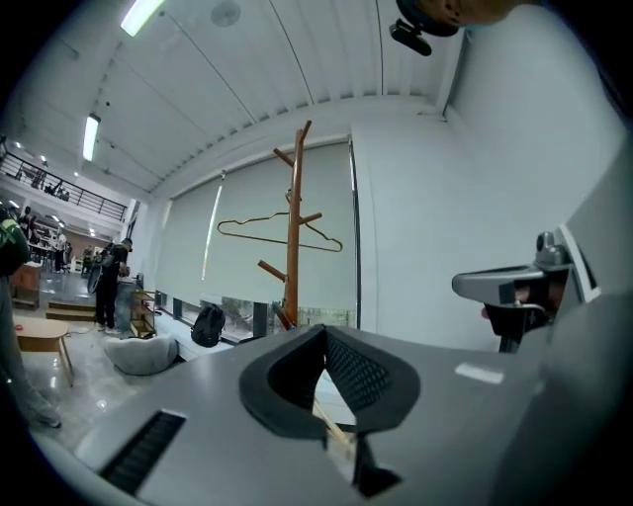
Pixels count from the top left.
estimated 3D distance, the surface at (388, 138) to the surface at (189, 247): 2677 millimetres
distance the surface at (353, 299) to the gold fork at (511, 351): not visible
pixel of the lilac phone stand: lilac phone stand not visible
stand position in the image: (294, 248)
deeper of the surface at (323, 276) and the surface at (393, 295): the surface at (323, 276)
